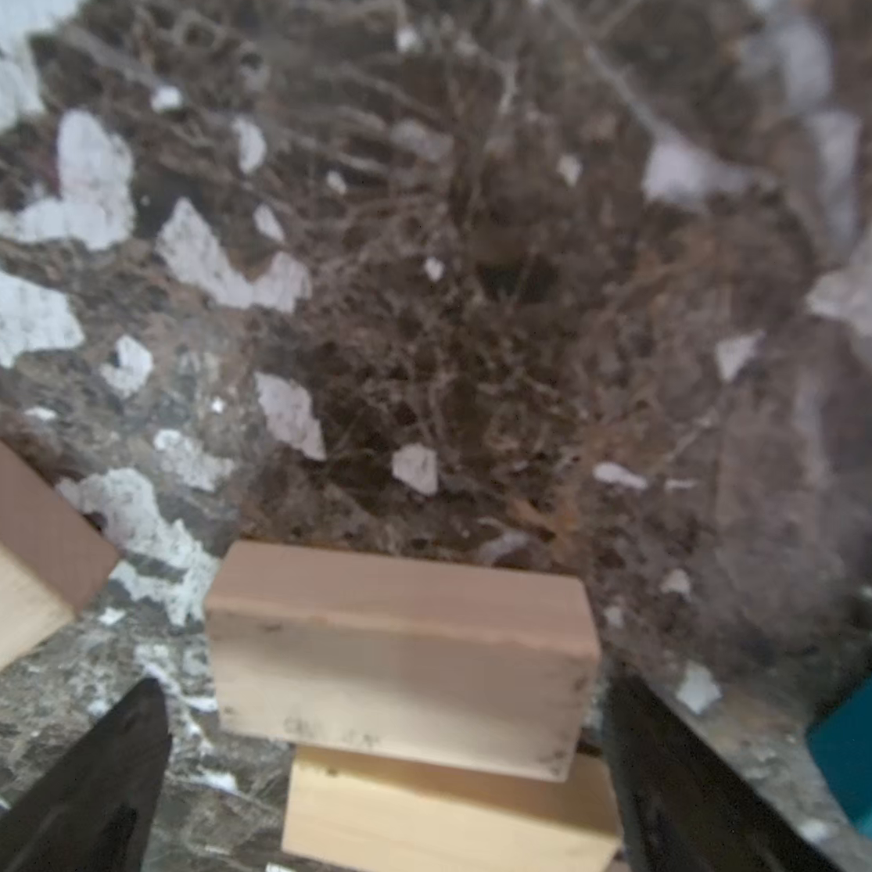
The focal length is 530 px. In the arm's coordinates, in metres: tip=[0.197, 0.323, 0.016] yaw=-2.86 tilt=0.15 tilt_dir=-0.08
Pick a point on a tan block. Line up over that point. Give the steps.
Tan block: pixel (404, 645)
Going straight down, the gripper lands at: (387, 711)
Offset right in the image ≈ 0.004 m
Offset up in the image ≈ 0.023 m
Image right, in the arm's axes = (cos(yaw), sin(yaw)) = (cos(-2.86), sin(-2.86)) = (-0.961, -0.278)
Image up, in the arm's axes = (-sin(yaw), cos(yaw)) = (0.278, -0.961)
Move = offset right × image right + offset up × image up = 0.004 × (-0.961, -0.278) + 0.023 × (0.278, -0.961) = (0.003, -0.023) m
Goal = tip + move = (0.197, 0.323) + (0.003, -0.023) = (0.200, 0.300) m
Length of the move = √(0.003² + (-0.023)²) = 0.023 m
Already lined up (within 0.02 m)? 0.023 ≥ 0.02, so no
